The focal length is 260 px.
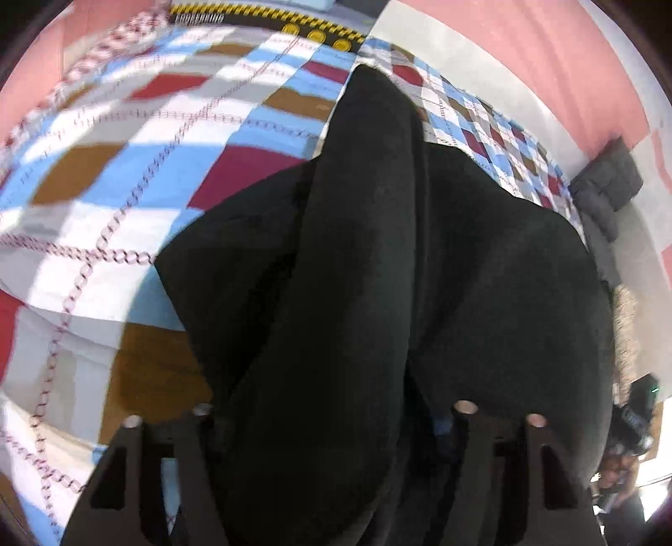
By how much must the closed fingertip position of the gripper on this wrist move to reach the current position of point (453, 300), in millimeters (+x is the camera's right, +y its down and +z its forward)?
(68, -28, 1)

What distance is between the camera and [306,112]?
23.6 centimetres

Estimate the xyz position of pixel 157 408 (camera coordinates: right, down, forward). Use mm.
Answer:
(-91, 63, 102)

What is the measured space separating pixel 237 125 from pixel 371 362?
0.227 metres

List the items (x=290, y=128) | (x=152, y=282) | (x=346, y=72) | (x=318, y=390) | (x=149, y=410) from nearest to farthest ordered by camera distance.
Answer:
(x=318, y=390), (x=149, y=410), (x=152, y=282), (x=290, y=128), (x=346, y=72)

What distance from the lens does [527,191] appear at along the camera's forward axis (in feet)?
1.427

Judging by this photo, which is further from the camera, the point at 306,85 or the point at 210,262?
the point at 306,85

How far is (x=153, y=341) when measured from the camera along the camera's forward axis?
11.4 cm

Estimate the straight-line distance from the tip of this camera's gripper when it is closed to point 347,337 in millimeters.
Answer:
50

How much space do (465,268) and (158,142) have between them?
24.8 cm

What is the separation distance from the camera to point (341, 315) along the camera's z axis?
8.8cm

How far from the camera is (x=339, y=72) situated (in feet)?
1.021

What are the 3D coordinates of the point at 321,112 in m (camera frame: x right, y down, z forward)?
(-0.012, -0.200, 0.245)

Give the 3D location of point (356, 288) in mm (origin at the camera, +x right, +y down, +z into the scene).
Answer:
(9, 0, 93)

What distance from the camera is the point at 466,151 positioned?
35.8 centimetres

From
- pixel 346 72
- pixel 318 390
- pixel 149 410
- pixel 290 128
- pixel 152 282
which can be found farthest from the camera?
pixel 346 72

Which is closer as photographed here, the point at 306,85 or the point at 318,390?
the point at 318,390

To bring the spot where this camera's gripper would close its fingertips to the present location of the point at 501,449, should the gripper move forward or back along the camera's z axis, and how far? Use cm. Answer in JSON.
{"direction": "back", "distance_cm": 7.6}

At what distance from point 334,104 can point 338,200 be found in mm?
244

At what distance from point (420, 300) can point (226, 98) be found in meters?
0.268

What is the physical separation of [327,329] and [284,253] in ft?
0.169

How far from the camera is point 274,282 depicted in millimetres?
118

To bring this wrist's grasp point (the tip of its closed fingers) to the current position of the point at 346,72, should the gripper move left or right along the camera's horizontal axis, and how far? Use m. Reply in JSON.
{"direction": "right", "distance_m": 0.025}

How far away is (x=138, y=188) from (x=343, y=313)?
0.170 metres

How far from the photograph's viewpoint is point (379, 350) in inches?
3.36

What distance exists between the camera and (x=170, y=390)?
0.358ft
